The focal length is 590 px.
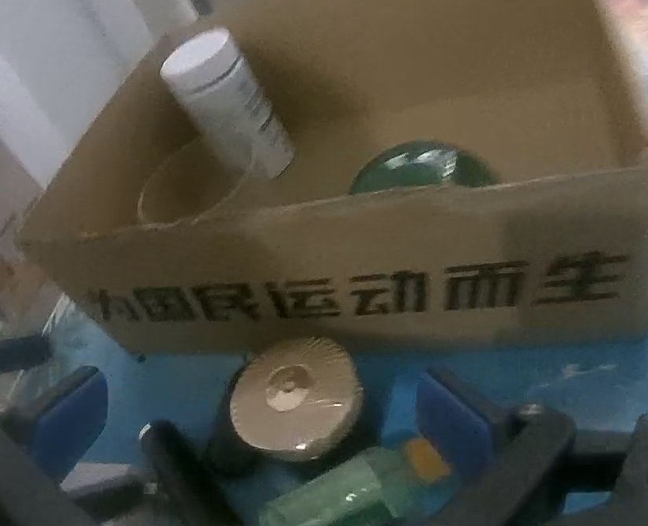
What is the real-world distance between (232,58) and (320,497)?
278 millimetres

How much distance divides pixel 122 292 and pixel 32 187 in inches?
48.68

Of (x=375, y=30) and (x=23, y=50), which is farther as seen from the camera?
(x=23, y=50)

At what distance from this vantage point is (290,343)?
26.4 cm

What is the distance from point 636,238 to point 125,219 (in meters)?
0.30

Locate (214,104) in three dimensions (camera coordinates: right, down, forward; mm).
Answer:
(-71, -105, 374)

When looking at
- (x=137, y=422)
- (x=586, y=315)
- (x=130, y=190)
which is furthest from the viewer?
(x=130, y=190)

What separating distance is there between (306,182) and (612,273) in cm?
25.0

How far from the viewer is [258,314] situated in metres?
0.28

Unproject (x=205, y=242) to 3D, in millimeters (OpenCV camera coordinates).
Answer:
(-49, -9, 240)

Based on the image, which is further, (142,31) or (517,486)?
(142,31)

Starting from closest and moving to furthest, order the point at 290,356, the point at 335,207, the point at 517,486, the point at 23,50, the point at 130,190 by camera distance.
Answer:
1. the point at 517,486
2. the point at 335,207
3. the point at 290,356
4. the point at 130,190
5. the point at 23,50

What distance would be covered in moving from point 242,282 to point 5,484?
19.5cm

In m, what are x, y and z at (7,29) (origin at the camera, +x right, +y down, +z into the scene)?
(-0.653, -0.489, 1.033)

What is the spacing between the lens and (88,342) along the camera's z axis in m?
0.39

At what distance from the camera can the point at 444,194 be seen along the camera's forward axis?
0.19m

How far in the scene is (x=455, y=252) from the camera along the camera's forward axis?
0.698ft

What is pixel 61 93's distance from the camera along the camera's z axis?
116.9 centimetres

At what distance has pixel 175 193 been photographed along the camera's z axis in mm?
416

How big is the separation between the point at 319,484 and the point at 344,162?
24.6 cm

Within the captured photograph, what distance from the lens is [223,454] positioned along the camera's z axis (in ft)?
0.90

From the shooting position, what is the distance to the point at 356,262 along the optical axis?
0.23 meters

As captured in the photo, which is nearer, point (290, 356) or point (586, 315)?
point (586, 315)
